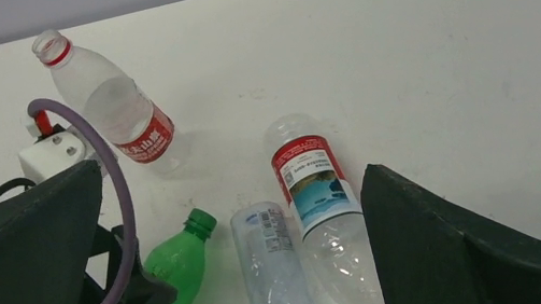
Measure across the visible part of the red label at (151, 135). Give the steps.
True size ≈ 6.1 cm
Edge pixels: (130, 158), (168, 118)
Size in pixels = √((168 - 130)² + (158 - 118)²) = 55 px
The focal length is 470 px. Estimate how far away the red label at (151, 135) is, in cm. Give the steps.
Distance = focal length × true size / size in pixels = 470 × 6.1 / 55 = 52.1 cm
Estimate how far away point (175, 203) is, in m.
0.549
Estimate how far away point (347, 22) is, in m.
0.600
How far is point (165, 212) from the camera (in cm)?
54.7
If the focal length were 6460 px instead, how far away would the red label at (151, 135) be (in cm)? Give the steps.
Distance = focal length × true size / size in pixels = 6460 × 6.1 / 55 = 716.5 cm
